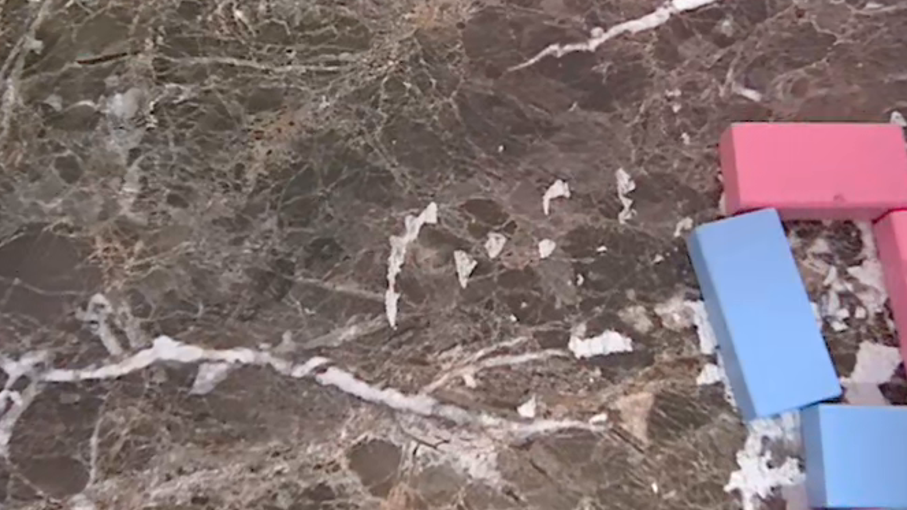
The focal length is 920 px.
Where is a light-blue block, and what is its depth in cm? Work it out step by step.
Pixel: (773, 352)
Edges: (713, 329), (810, 299)
Size in pixels = √((810 − 713)² + (329 − 299)²) = 102 px
Real size ≈ 3.3 cm
Distance from the camera = focal length × real size / size in pixels = 920 × 3.3 / 102 = 29.8 cm
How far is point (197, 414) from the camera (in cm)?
29.1
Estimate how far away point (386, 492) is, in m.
0.286
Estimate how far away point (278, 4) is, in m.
0.338
